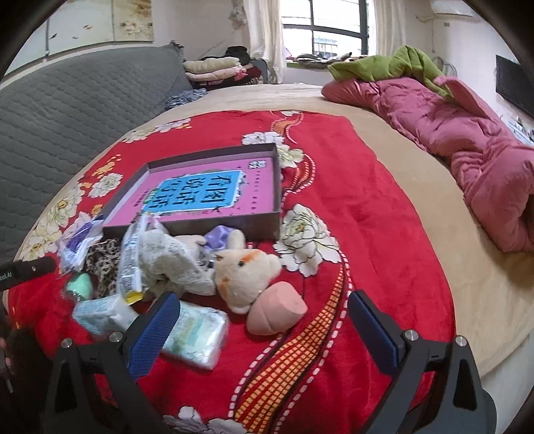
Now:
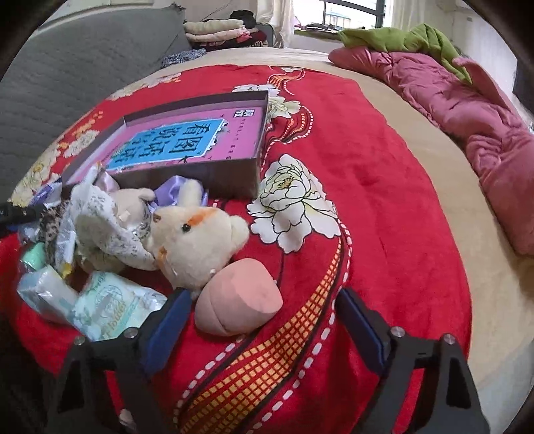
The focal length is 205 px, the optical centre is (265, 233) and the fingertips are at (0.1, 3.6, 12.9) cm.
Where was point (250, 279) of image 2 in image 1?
[287, 293]
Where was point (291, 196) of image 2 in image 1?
[306, 237]
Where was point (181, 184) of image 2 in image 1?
[227, 232]
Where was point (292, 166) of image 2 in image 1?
[304, 213]
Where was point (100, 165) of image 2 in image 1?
[145, 212]
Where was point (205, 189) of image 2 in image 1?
[245, 236]
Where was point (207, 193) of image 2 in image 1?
[245, 238]
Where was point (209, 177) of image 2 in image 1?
[242, 225]
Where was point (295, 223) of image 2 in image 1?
[310, 256]
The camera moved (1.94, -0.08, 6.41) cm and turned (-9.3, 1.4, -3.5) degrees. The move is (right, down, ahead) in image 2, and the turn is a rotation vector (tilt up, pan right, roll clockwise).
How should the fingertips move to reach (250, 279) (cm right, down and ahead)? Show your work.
Same point in image 1: (287, 293)
Lens distortion: small
Corrected for the turn = (287, 293) rotated by (9.3, -1.4, 3.5) degrees = (279, 259)
Shift in x = 279 − 250 = 29 px
Pixels from centre = 279 − 265 = 14 px
Depth = (focal length × move right − pixels from centre × move ahead) ÷ shift = (205 × 1.94 − 14 × 6.41) ÷ 29 = (397.7 − 89.74) ÷ 29 = 307.96 ÷ 29 = 10.6 cm
Right of the camera = (x − centre x) × depth ÷ focal length = (250 − 265) × 10.6 ÷ 205 = -0.8 cm
Down from the camera = (y − centre y) × depth ÷ focal length = (279 − 233) × 10.6 ÷ 205 = 2.4 cm
Offset = (right, down, depth) − fingertips = (-0.8, 2.4, 10.6) − (0.1, 3.6, 12.9) = (-0.9, -1.2, -2.3) cm
If I closed now, would that point be between the fingertips? maybe
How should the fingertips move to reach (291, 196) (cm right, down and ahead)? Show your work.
Same point in image 1: (306, 237)
Lens distortion: small
Corrected for the turn = (306, 237) rotated by (9.3, -1.4, 3.5) degrees = (302, 206)
Shift in x = 302 − 291 = 11 px
Pixels from centre = 302 − 265 = 37 px
Depth = (focal length × move right − pixels from centre × move ahead) ÷ shift = (205 × 1.94 − 37 × 6.41) ÷ 11 = (397.7 − 237.17) ÷ 11 = 160.53 ÷ 11 = 14.6 cm
Right of the camera = (x − centre x) × depth ÷ focal length = (291 − 265) × 14.6 ÷ 205 = 1.9 cm
Down from the camera = (y − centre y) × depth ÷ focal length = (196 − 233) × 14.6 ÷ 205 = -2.6 cm
Offset = (right, down, depth) − fingertips = (1.9, -2.6, 14.6) − (0.1, 3.6, 12.9) = (1.8, -6.2, 1.7) cm
If I closed now, would that point be between the fingertips? no
